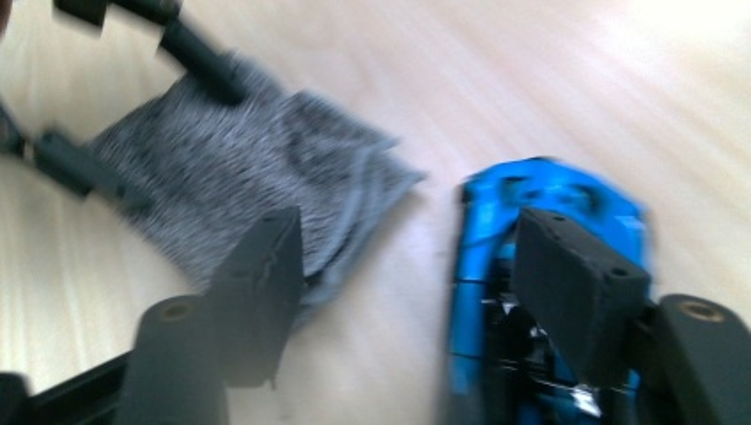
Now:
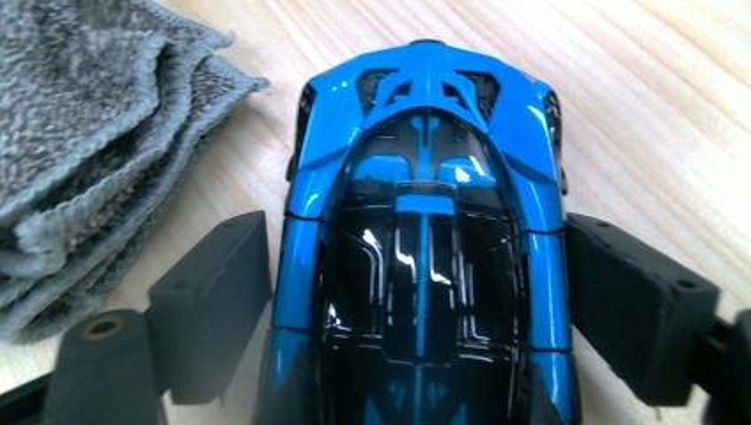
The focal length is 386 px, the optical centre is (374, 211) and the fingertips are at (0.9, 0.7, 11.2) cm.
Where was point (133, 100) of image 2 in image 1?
[348, 189]
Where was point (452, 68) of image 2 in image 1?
[569, 182]
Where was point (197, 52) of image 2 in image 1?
[379, 151]
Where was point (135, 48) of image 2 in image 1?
[350, 155]
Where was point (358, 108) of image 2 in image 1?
[499, 205]
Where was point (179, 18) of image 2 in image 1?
[363, 125]
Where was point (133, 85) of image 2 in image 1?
[347, 179]
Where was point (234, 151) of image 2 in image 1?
[398, 223]
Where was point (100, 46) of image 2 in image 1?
[325, 151]
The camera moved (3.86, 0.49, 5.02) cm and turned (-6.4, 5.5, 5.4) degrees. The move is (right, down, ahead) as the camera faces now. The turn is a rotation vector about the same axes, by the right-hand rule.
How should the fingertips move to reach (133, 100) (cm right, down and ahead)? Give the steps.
Match in image 1: (348, 189)
Lens distortion: small
Without the rotation = (348, 189) rotated by (6.4, -5.5, -5.4) degrees = (306, 149)
Parallax in x = 306 − 133 = 173 px
Pixels from centre = 306 − 374 = -68 px
Depth = (focal length × move right − pixels from centre × move ahead) / parallax = (386 × 3.86 − (-68) × 5.02) / 173 = (1489.96 − (-341.36)) / 173 = 1831.32 / 173 = 10.6 cm
Right of the camera = (x − centre x) × depth / focal length = (133 − 374) × 10.6 / 386 = -6.6 cm
Down from the camera = (y − centre y) × depth / focal length = (100 − 211) × 10.6 / 386 = -3.0 cm
Offset = (right, down, depth) − fingertips = (-6.6, -3.0, 10.6) − (0.9, 0.7, 11.2) = (-7.5, -3.7, -0.6) cm
Between the fingers? no
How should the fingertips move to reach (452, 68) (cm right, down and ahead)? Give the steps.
Match in image 1: (569, 182)
Lens distortion: small
Without the rotation = (569, 182) rotated by (6.4, -5.5, -5.4) degrees = (522, 124)
Parallax in x = 522 − 452 = 70 px
Pixels from centre = 522 − 374 = 148 px
Depth = (focal length × move right − pixels from centre × move ahead) / parallax = (386 × 3.86 − 148 × 5.02) / 70 = (1489.96 − 742.96) / 70 = 747 / 70 = 10.7 cm
Right of the camera = (x − centre x) × depth / focal length = (452 − 374) × 10.7 / 386 = 2.2 cm
Down from the camera = (y − centre y) × depth / focal length = (68 − 211) × 10.7 / 386 = -4.0 cm
Offset = (right, down, depth) − fingertips = (2.2, -4.0, 10.7) − (0.9, 0.7, 11.2) = (1.3, -4.7, -0.5) cm
Between the fingers? no
